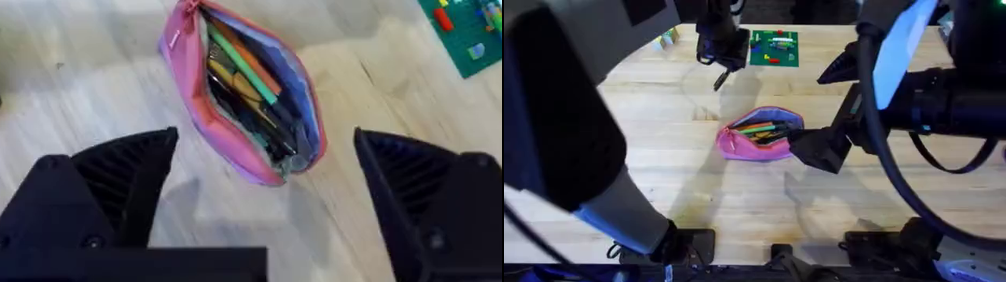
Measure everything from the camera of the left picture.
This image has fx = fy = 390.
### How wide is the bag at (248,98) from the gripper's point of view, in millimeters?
My estimate is 117mm.

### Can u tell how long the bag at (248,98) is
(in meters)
Best guess, 0.214m.

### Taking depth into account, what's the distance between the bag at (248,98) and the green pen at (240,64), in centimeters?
roughly 3.7cm

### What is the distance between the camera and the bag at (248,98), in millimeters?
Close to 422mm.

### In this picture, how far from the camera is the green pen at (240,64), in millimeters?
Roughly 415mm.

